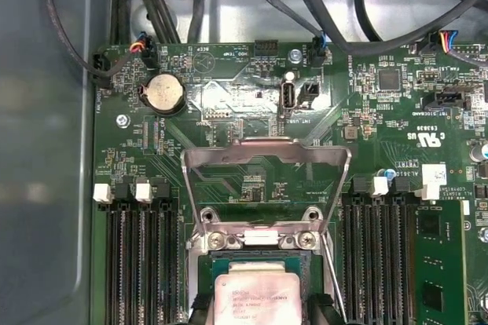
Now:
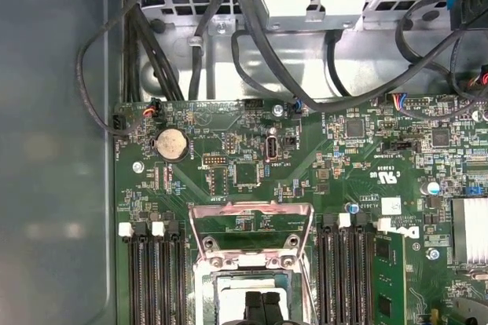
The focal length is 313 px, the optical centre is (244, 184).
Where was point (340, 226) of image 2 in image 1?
[375, 193]
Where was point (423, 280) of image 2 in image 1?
[476, 268]
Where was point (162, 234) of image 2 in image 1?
[148, 200]
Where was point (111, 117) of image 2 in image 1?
[92, 56]
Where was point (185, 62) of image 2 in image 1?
[185, 6]
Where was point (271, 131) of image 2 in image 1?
[288, 76]
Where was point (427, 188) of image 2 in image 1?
[480, 152]
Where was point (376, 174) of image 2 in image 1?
[415, 136]
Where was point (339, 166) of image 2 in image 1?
[369, 125]
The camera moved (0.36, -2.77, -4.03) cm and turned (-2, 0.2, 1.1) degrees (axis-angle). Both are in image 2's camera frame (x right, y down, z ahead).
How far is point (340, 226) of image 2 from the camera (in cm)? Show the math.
Same point in image 1: (375, 193)
Lens distortion: small
Without the rotation = (375, 193) rotated by (2, -0.2, -1.1) degrees = (374, 180)
Shift in y = 180 - 226 = -46 px
Pixels from centre = 180 - 184 = -4 px
Depth = (focal length × move down - pixels from centre × move ahead) / shift = (313 × (-2.77) - (-4) × (-4.03)) / (-46) = (-867.01 - 16.12) / (-46) = -883.13 / (-46) = 19.2 cm
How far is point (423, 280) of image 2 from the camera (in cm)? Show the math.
Same point in image 1: (476, 268)
Lens distortion: small
Without the rotation = (476, 268) rotated by (2, -0.2, -1.1) degrees = (474, 252)
Shift in x = 474 - 423 = 51 px
Pixels from centre = 474 - 244 = 230 px
Depth = (focal length × move right - pixels from centre × move ahead) / shift = (313 × 0.36 - 230 × (-4.03)) / 51 = (112.68 - (-926.9)) / 51 = 1039.58 / 51 = 20.4 cm
